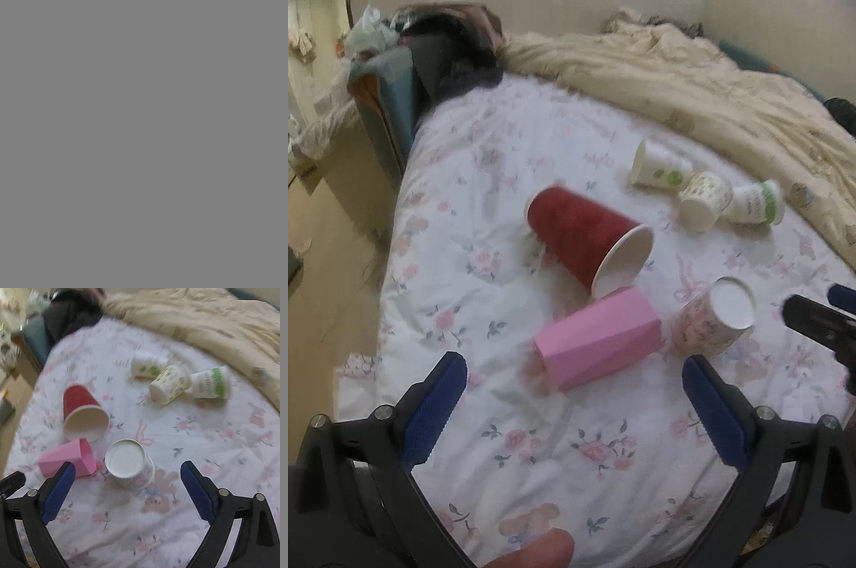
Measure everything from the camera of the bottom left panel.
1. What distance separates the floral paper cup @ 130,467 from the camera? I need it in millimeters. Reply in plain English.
The camera is separated from the floral paper cup @ 130,467 by 173mm.
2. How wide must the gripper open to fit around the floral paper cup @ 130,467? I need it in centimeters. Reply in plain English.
In reality, the floral paper cup @ 130,467 is 5.0cm wide.
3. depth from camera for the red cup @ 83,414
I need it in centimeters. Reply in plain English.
Looking through the camera, the red cup @ 83,414 is about 23.3cm away.
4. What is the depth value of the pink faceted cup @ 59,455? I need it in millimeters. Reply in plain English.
The pink faceted cup @ 59,455 sits 216mm from the camera.
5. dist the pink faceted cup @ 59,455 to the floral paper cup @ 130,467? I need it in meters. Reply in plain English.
The floral paper cup @ 130,467 lies at a distance from the pink faceted cup @ 59,455 of about 0.123m.
